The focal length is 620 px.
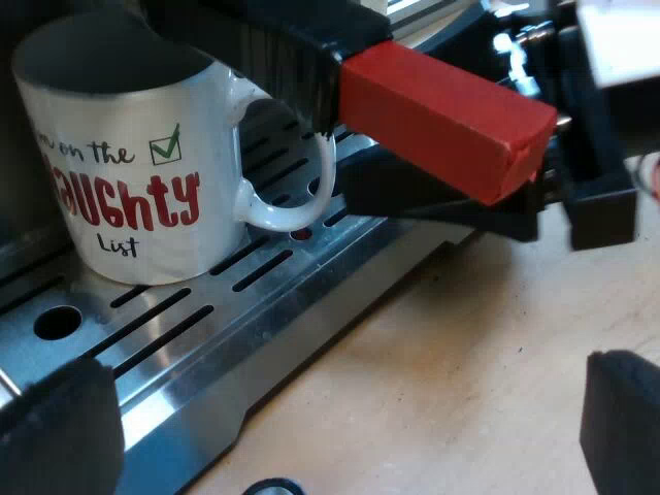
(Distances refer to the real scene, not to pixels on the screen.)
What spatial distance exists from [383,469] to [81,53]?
212mm

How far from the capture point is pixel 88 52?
237 millimetres

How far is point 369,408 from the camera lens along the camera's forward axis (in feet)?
0.99

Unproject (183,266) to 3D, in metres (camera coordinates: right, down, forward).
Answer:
(-0.069, 0.002, 0.277)

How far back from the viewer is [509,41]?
9.60 inches

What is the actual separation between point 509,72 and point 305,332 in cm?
14.0

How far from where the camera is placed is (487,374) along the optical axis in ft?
1.05

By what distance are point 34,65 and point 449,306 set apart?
233mm

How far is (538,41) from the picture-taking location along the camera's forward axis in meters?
0.24

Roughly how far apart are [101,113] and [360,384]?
0.17 meters

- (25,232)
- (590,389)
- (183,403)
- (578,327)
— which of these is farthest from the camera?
(578,327)

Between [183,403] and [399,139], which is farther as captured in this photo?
[183,403]

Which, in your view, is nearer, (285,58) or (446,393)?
(285,58)

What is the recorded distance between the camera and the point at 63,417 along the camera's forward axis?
95mm

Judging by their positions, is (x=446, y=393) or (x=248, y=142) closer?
(x=446, y=393)

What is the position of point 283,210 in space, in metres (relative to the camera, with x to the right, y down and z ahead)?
(-0.026, -0.025, 0.293)

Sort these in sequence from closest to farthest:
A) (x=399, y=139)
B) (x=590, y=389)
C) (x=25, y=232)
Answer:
1. (x=590, y=389)
2. (x=399, y=139)
3. (x=25, y=232)

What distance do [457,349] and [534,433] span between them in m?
0.06

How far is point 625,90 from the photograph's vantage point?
0.21 m

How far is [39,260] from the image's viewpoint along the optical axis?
29.0 centimetres

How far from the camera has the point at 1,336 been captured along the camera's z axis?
25.8 centimetres

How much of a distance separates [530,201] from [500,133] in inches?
3.77

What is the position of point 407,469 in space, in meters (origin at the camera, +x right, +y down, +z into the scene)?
(0.031, 0.093, 0.281)
